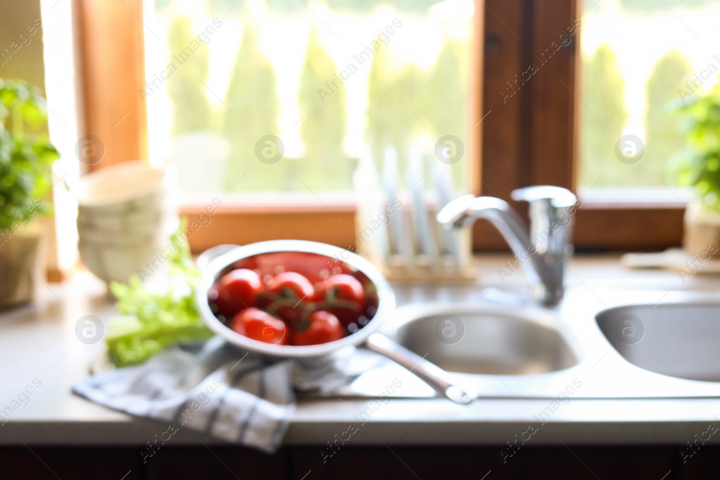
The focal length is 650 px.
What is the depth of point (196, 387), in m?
0.76
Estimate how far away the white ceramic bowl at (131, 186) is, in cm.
119.8
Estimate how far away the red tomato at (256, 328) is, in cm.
82.1
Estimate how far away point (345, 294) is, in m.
0.88
